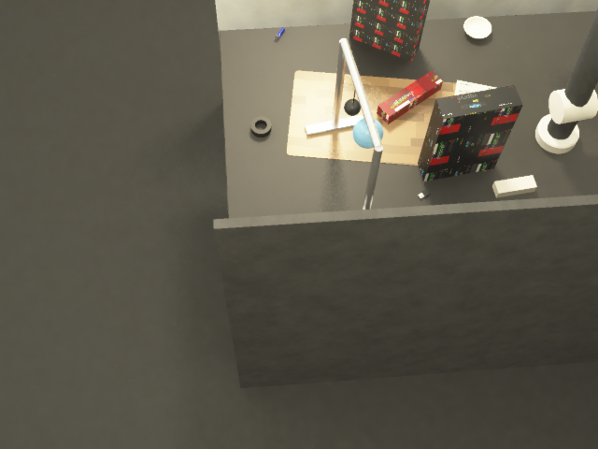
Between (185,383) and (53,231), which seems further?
(53,231)

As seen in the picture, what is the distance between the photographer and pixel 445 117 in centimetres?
185.6

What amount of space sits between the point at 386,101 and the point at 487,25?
0.415 m

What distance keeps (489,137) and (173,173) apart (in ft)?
4.044

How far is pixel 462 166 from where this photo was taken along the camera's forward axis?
81.88 inches

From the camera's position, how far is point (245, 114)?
2195mm

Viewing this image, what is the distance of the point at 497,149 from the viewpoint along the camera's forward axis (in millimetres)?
2040

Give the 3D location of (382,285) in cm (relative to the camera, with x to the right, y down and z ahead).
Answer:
(18.8, 13.7, 183.7)

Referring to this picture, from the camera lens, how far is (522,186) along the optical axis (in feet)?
6.836

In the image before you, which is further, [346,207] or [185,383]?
[185,383]

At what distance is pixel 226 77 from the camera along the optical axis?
2.249 meters

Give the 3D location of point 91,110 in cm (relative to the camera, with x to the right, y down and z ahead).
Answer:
(-74.5, -40.7, 293.7)

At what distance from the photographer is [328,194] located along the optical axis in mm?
2091

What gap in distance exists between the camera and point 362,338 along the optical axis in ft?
7.078

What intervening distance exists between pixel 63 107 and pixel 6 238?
53.6cm

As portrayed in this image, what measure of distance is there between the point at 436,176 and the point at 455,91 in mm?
280

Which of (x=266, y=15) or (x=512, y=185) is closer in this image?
(x=512, y=185)
